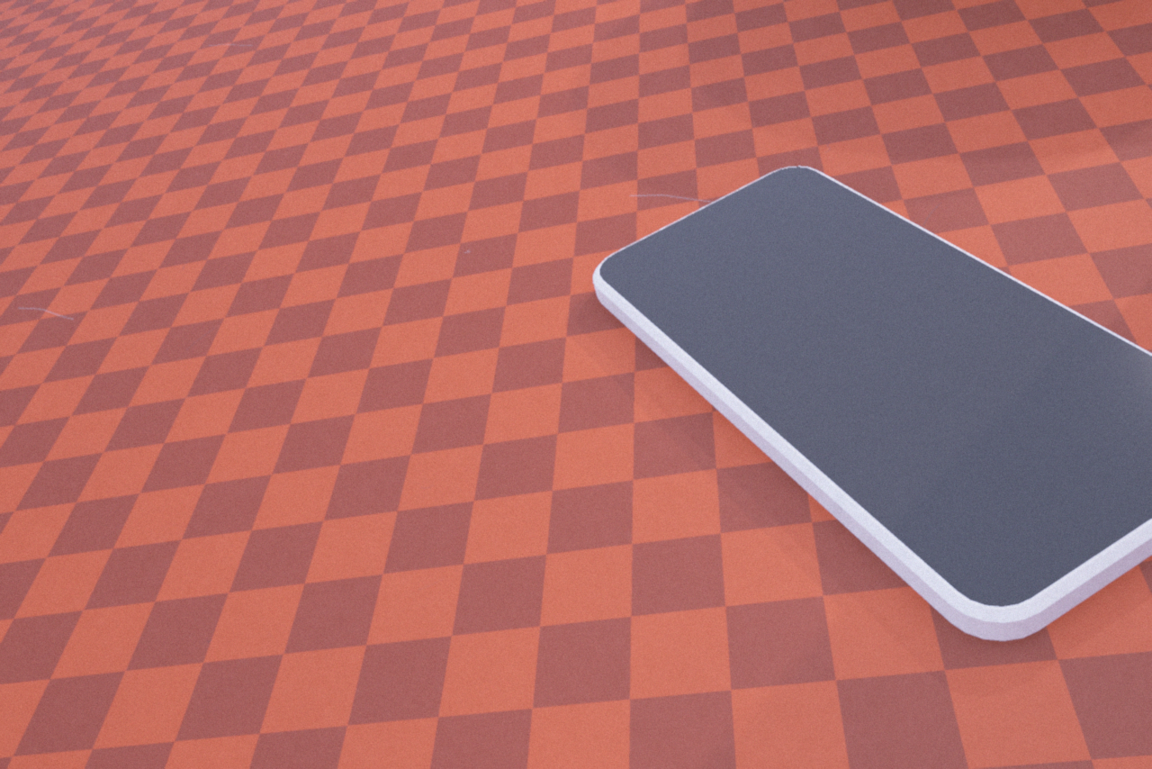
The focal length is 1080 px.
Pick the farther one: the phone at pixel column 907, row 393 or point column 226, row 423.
point column 226, row 423

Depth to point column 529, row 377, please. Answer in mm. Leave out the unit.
266

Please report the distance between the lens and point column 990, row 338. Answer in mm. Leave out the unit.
226

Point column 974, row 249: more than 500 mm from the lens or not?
no

